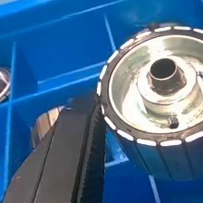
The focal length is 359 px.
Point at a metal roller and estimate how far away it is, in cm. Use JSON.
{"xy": [170, 98], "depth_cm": 8.6}
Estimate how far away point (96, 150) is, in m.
0.078
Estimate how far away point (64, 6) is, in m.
0.181
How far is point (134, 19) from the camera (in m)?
0.191
